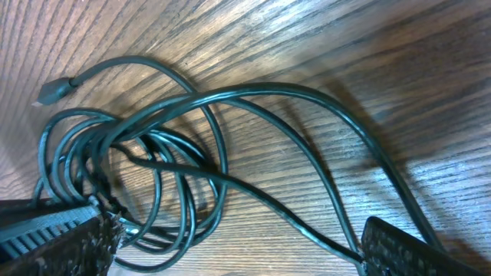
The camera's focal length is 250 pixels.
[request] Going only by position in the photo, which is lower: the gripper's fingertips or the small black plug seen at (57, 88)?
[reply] the gripper's fingertips
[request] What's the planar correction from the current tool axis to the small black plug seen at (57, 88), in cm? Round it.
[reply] left 13; up 3
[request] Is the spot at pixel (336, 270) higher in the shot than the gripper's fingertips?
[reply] no
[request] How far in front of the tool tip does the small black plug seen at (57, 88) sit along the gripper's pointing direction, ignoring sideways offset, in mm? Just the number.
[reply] 98
